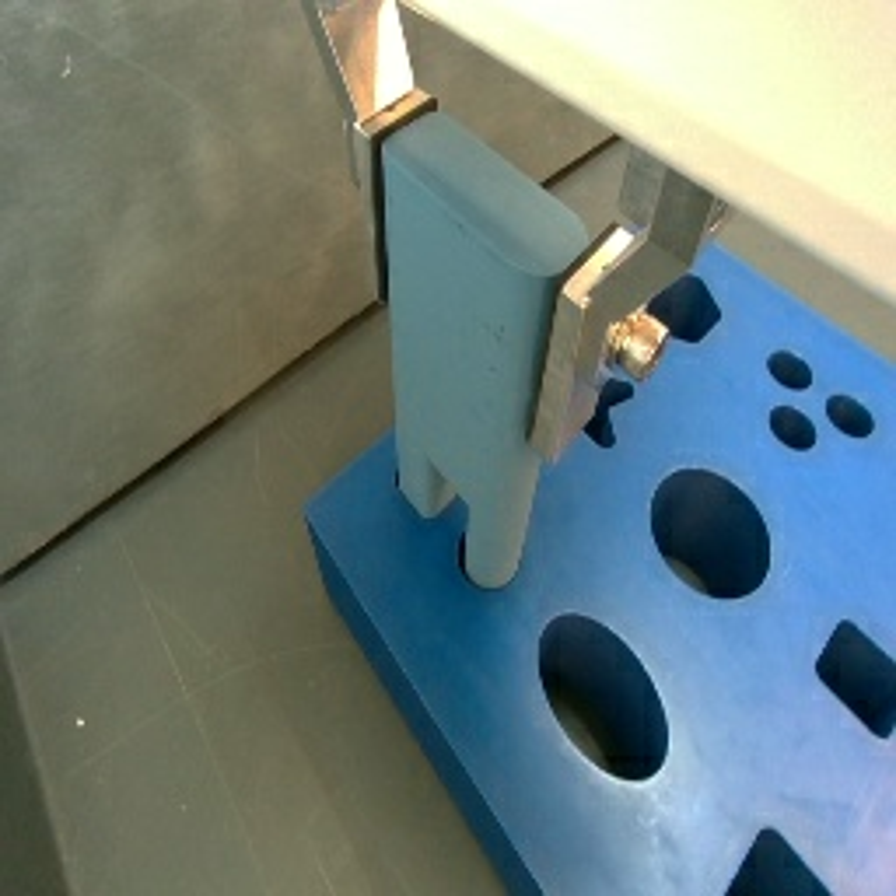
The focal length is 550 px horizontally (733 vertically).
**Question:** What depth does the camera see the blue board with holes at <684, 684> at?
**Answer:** 6.8 inches.

